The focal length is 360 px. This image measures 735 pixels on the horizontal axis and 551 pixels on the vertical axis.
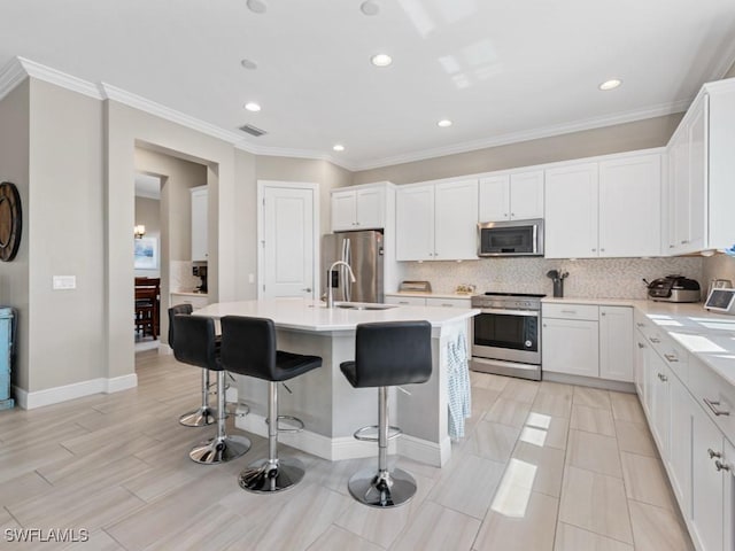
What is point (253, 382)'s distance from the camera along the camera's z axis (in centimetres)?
273

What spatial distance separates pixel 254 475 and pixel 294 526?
489mm

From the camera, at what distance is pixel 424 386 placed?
7.47ft

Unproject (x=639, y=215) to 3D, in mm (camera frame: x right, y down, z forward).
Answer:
(2775, -616, 3652)

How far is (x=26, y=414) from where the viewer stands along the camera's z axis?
300cm

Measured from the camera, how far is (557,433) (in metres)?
2.68

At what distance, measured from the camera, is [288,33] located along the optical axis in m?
2.62

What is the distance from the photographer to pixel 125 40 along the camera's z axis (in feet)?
8.95

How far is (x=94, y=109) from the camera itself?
3.49 metres

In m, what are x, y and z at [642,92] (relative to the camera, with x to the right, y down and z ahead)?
(2.65, -1.77, 3.45)

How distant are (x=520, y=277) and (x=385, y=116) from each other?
2580 mm

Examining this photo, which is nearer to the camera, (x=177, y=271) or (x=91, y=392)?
(x=91, y=392)

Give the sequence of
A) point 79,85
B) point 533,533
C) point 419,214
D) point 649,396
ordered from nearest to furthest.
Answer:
point 533,533 → point 649,396 → point 79,85 → point 419,214

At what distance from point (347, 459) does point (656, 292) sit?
339 cm

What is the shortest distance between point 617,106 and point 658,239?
145 cm

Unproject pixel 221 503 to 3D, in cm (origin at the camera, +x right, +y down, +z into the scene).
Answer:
(-76, 119, 186)

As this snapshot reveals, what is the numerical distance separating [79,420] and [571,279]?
508cm

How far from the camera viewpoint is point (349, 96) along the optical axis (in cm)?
360

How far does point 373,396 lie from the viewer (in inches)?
92.4

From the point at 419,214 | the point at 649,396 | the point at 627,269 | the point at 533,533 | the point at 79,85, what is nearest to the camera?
the point at 533,533

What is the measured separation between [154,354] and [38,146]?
3.12 meters

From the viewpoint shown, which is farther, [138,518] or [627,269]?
[627,269]

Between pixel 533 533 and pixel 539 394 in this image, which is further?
pixel 539 394
